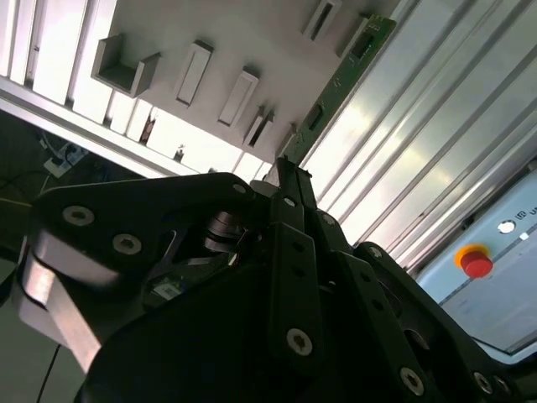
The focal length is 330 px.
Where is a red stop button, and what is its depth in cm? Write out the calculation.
Position in the image: (476, 263)
Edge pixels: (465, 245), (481, 277)
Size in pixels = √((481 - 465)² + (277 - 245)²) = 36 px
Physical size ≈ 3.7 cm
Distance = focal length · physical size / size in pixels = 330 · 3.7 / 36 = 33.9 cm
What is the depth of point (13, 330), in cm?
139.0
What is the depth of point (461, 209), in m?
0.38
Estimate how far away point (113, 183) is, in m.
0.09
